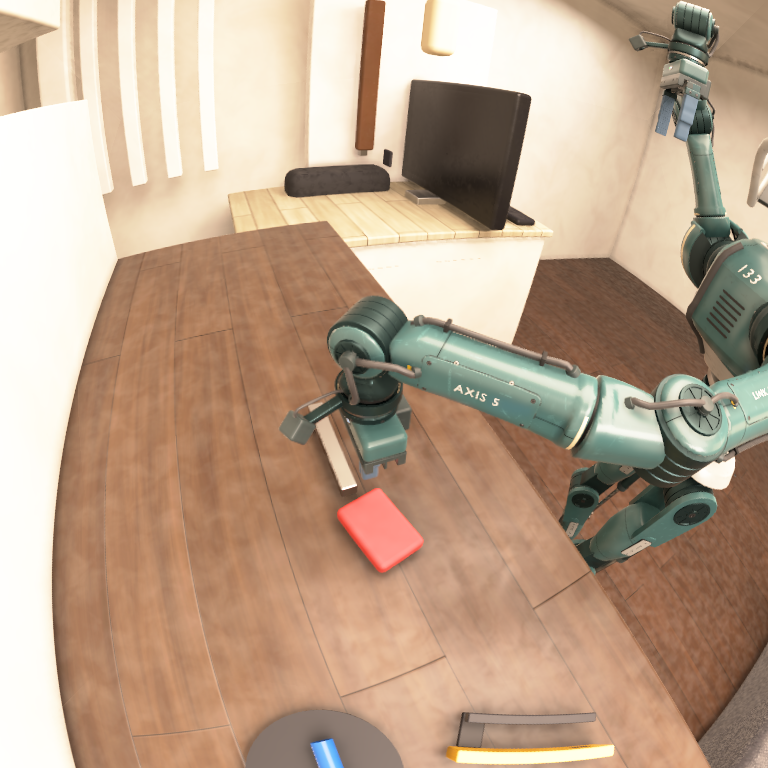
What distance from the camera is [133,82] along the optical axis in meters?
1.19

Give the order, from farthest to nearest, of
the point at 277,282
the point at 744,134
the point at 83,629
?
the point at 744,134 → the point at 277,282 → the point at 83,629

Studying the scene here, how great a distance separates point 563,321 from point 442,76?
1940 millimetres

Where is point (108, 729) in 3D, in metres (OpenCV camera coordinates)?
(-0.345, 0.432, 0.258)

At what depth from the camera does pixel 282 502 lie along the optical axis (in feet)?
1.80

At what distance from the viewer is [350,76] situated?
1668mm

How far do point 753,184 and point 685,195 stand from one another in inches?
149.99

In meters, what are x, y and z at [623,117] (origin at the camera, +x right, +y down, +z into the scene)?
(2.323, -2.585, 2.651)

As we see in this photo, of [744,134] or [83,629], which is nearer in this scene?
[83,629]

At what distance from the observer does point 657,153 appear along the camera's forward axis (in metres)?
2.88

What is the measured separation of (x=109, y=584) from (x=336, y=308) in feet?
2.47

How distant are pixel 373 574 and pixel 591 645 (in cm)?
33.0

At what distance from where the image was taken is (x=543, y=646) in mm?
407

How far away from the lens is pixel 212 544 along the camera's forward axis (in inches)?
19.05

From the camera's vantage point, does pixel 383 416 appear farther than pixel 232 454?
No

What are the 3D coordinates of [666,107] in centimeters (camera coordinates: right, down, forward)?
(48.2, -47.2, 42.0)

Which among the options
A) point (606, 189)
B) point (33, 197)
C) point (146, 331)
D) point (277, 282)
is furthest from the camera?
point (606, 189)

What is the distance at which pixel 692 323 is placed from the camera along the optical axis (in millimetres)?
543

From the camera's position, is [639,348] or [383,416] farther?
[639,348]

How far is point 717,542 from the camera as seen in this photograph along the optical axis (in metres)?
1.41

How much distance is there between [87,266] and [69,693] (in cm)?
97.3

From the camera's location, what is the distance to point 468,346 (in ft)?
1.02

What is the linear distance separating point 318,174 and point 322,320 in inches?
54.55
